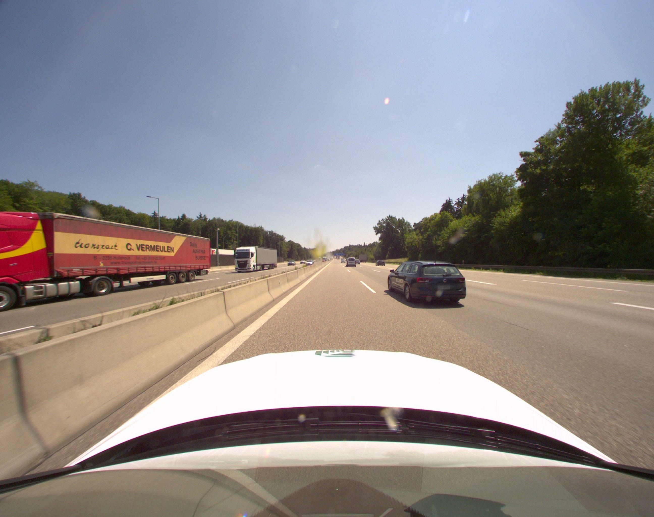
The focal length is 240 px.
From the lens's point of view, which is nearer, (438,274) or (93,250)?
(438,274)

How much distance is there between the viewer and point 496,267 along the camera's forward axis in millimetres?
34717

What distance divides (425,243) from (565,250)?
121 ft

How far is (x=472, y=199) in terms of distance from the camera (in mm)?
68878

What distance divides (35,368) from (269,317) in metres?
4.51

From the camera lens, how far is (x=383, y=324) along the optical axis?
5.60m

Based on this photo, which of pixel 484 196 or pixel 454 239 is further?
pixel 454 239

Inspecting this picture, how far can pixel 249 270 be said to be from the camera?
37.1 metres

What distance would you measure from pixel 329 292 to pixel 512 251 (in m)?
34.1

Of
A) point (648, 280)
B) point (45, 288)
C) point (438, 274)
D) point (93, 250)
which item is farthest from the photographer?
point (648, 280)

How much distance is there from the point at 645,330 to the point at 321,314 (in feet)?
22.5

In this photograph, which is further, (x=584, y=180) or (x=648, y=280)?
(x=584, y=180)

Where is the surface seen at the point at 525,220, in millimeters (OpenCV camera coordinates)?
(24151, -4467, 30470)

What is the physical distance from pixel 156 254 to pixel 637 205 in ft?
128

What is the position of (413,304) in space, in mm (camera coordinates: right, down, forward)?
(2652, 1523, 7965)

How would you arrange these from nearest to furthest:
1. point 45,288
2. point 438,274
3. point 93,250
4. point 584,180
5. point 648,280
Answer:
1. point 438,274
2. point 45,288
3. point 93,250
4. point 648,280
5. point 584,180

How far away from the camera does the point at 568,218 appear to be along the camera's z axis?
25.8 m

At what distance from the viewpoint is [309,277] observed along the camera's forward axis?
20134 millimetres

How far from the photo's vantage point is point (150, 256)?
16606 millimetres

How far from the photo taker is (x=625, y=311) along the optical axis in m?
6.58

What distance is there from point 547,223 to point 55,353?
3731 cm

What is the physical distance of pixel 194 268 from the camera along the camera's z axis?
856 inches

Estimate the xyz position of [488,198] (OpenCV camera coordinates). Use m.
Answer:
(25.92, -9.47, 40.32)
